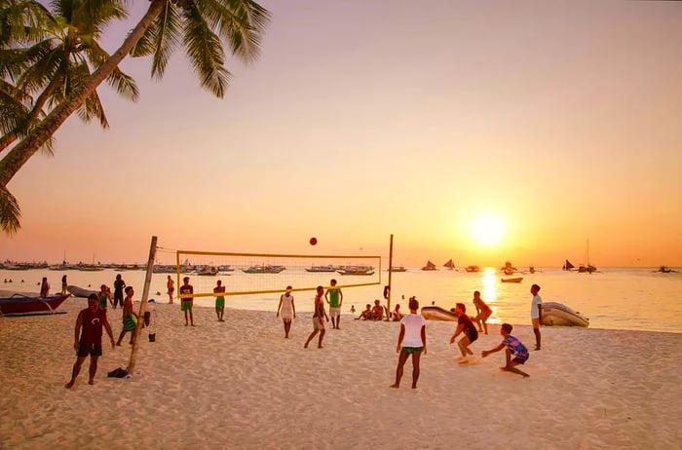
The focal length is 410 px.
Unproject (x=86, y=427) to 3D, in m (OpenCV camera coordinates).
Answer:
(-3.56, 2.82, 5.70)

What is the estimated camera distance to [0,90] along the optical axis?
40.9ft

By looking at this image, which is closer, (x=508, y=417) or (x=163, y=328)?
(x=508, y=417)

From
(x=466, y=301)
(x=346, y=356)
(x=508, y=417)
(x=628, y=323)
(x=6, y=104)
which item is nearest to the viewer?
(x=508, y=417)

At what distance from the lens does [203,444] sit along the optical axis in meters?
5.29

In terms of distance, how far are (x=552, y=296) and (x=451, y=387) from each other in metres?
44.3

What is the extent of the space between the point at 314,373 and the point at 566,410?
15.5 ft

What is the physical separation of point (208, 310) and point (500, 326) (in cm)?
1292

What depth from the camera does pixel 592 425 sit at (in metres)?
6.13

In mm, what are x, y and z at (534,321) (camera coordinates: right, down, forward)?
(5282, 2648, 11141)

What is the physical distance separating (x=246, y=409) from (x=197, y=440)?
4.12ft

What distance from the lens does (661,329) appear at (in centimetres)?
2136

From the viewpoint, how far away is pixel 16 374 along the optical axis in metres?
8.05

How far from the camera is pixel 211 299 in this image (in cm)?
3806

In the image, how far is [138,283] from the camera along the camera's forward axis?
6250 cm

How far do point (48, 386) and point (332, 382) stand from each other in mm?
5185

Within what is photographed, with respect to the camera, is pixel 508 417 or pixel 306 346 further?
pixel 306 346

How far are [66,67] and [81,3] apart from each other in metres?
2.05

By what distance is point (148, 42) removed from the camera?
13.0 meters

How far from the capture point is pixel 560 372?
8930 mm

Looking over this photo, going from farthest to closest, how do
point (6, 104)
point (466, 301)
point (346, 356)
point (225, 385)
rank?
point (466, 301), point (6, 104), point (346, 356), point (225, 385)

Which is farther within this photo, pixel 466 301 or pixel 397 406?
pixel 466 301

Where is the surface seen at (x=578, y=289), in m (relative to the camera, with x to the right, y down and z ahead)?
(32.05, 8.75, 55.09)
